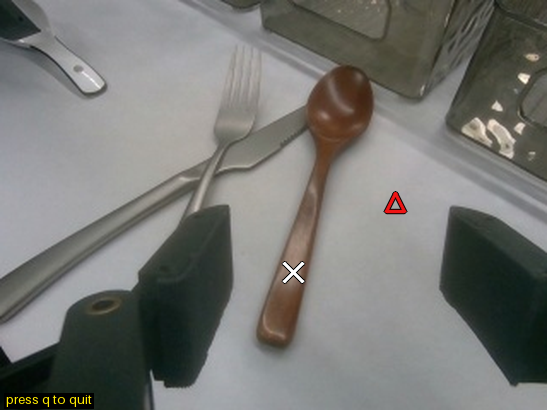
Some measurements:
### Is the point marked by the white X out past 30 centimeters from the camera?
Nope.

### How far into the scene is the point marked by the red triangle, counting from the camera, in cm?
Roughly 19.9 centimeters.

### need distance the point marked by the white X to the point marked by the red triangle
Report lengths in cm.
Roughly 7.2 centimeters.

